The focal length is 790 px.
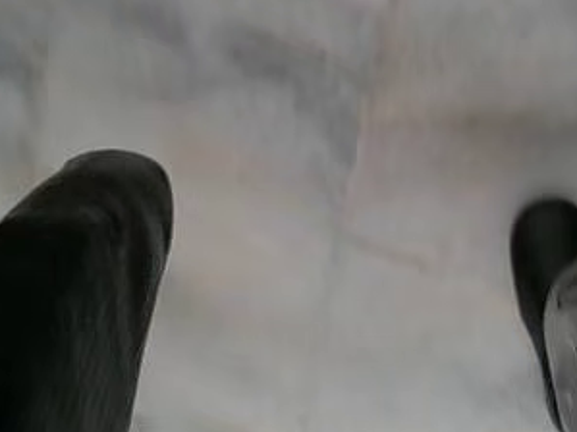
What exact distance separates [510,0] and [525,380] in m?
0.301

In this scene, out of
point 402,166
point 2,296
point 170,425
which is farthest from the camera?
point 170,425

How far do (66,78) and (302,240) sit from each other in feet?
0.790

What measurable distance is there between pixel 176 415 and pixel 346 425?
14.8 centimetres

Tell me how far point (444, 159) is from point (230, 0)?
21.3cm

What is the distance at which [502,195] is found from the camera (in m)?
0.607

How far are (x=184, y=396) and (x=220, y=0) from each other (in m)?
0.336

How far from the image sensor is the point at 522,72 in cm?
58.6

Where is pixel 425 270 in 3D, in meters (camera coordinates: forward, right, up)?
(0.632, 0.110, -0.044)

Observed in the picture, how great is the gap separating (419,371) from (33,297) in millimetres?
606

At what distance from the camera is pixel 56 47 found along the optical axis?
0.671 meters

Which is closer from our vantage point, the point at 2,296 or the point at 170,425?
the point at 2,296

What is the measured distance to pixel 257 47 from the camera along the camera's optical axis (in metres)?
0.629

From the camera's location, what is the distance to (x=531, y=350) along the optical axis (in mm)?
623

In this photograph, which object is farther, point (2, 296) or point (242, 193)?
point (242, 193)

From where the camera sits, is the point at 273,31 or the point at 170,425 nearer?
the point at 273,31

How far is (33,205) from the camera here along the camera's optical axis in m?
0.084

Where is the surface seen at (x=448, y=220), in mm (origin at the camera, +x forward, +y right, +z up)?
(620, 127, -4)

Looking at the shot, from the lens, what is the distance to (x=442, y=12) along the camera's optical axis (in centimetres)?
59.1

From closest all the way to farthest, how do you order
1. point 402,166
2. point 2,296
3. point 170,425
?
1. point 2,296
2. point 402,166
3. point 170,425

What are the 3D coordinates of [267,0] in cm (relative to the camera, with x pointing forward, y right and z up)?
(62.0, -1.7, 17.2)

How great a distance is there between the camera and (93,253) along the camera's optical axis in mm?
78

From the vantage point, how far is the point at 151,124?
66.3cm
